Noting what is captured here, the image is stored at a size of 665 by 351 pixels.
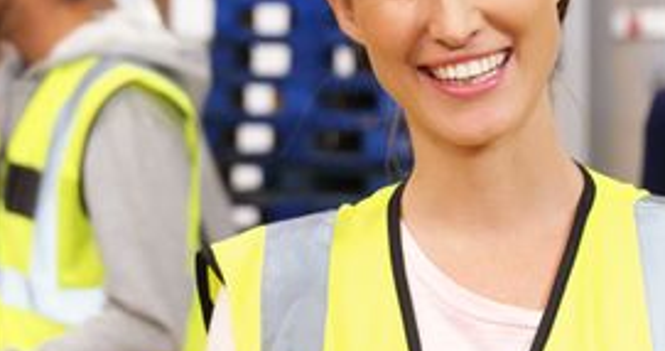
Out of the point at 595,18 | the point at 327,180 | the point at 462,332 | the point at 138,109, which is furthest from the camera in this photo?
the point at 595,18

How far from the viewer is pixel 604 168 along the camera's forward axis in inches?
269

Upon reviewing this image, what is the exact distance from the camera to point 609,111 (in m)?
6.86

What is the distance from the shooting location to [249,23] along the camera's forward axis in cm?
579

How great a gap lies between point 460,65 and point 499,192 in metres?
0.12

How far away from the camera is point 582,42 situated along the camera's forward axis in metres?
6.83

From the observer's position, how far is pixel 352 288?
1468 millimetres

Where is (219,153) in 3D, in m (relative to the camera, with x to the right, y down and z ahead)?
(-0.38, -0.07, 5.81)

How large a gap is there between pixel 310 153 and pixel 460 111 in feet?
13.1

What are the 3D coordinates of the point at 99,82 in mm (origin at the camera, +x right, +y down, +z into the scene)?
(-361, -144, 2669)

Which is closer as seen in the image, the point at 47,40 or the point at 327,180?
the point at 47,40

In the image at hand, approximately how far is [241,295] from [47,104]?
51.9 inches

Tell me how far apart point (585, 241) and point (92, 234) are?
1381 mm

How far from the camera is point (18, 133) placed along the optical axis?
2.76m

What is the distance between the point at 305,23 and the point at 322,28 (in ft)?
0.19

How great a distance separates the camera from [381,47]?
4.77 feet

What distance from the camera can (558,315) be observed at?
141 centimetres

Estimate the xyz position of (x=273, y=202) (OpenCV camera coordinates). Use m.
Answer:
(-0.18, 0.08, 5.41)

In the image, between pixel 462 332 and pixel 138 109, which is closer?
pixel 462 332

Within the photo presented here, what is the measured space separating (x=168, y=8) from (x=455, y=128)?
3.91 metres

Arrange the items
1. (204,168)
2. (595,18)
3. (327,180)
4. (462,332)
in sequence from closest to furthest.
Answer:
(462,332), (204,168), (327,180), (595,18)

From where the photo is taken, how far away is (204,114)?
5.78 meters

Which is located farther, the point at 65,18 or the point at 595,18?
the point at 595,18
